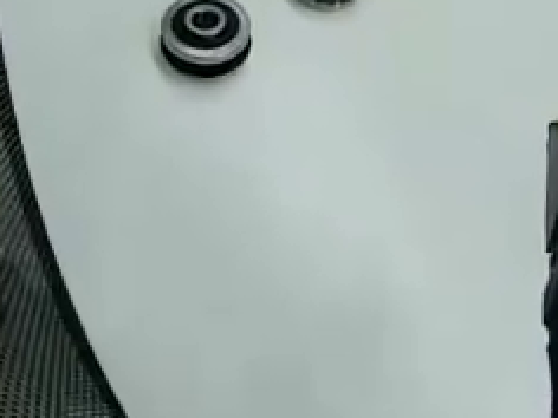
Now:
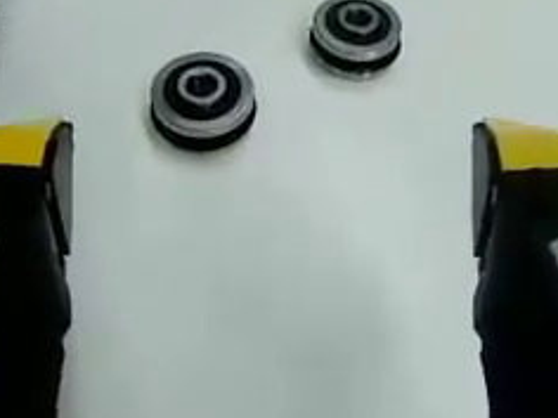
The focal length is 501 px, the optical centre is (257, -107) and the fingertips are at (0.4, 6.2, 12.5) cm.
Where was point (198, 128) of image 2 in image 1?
[204, 56]
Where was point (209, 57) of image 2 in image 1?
out of view
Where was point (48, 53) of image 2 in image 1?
[51, 2]
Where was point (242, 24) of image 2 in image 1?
out of view
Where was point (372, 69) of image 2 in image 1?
[342, 0]
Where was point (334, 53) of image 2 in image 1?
out of view
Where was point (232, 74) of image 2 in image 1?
[231, 10]
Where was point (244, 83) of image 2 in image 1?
[241, 18]
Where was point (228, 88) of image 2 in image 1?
[228, 22]
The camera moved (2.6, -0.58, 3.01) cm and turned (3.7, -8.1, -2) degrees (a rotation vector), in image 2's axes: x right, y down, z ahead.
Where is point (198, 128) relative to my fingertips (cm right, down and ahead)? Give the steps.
In image 1: (204, 56)
Lens distortion: significant, but it mostly cancels in the depth
Without the rotation = (204, 56) rotated by (-3.7, 8.1, 2) degrees = (268, 91)
Parallax in x = 268 − 198 = 70 px
Pixels from centre = 268 − 257 = 11 px
Depth = (focal length × move right − pixels from centre × move ahead) / parallax = (501 × 2.6 − 11 × 3.01) / 70 = (1302.6 − 33.11) / 70 = 1269.49 / 70 = 18.1 cm
Right of the camera ≈ -2.3 cm
Down from the camera ≈ 9.3 cm
From the fingertips = (right, down, depth) − fingertips = (-2.3, 9.3, 18.1) − (0.4, 6.2, 12.5) = (-2.7, 3.1, 5.6) cm
Between the fingers? no
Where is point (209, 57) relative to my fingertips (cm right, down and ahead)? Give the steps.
In image 1: out of view, so can't triangulate
Depth ≈ 20.3 cm
Right of the camera ≈ -2.0 cm
Down from the camera ≈ 7.0 cm
From the fingertips = (right, down, depth) − fingertips = (-2.0, 7.0, 20.3) − (0.4, 6.2, 12.5) = (-2.4, 0.8, 7.8) cm
Between the fingers? no
